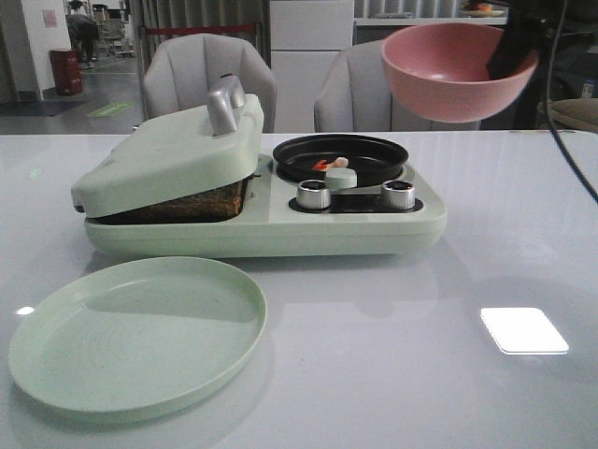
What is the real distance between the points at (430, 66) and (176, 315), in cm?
35.5
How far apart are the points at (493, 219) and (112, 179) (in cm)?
44.6
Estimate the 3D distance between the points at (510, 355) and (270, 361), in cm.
18.0
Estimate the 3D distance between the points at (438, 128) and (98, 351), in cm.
122.0
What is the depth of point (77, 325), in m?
0.373
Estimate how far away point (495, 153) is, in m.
0.838
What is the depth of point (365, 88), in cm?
139.7
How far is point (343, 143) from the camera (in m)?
0.638
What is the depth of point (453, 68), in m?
0.479
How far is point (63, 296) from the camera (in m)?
0.383
